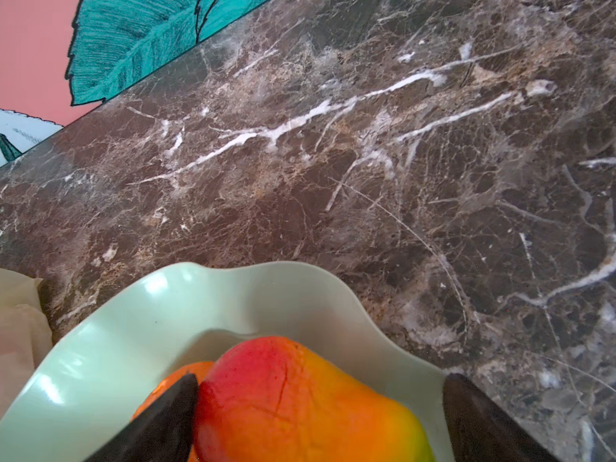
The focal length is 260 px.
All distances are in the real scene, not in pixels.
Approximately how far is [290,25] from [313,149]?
5.28 inches

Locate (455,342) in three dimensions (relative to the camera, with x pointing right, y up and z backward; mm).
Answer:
(83, -59, -141)

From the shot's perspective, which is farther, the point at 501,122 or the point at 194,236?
the point at 194,236

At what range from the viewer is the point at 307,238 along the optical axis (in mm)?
185

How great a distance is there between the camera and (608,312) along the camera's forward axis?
12.5 cm

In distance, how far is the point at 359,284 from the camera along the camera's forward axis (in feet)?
0.542

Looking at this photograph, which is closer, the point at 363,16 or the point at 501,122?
the point at 501,122

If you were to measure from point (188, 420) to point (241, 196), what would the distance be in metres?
0.151

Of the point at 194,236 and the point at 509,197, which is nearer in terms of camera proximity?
the point at 509,197

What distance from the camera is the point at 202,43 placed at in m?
0.280

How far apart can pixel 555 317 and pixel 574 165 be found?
87 mm

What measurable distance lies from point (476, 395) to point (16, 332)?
0.974ft

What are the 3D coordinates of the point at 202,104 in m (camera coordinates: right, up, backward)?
(-0.100, 0.112, -0.254)

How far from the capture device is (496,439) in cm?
6.3

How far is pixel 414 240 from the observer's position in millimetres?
163

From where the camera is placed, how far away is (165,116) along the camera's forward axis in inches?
10.39

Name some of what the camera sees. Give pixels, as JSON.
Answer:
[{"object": "red-yellow oval fruit", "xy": [307, 400]}]

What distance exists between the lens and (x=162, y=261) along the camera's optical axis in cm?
21.5
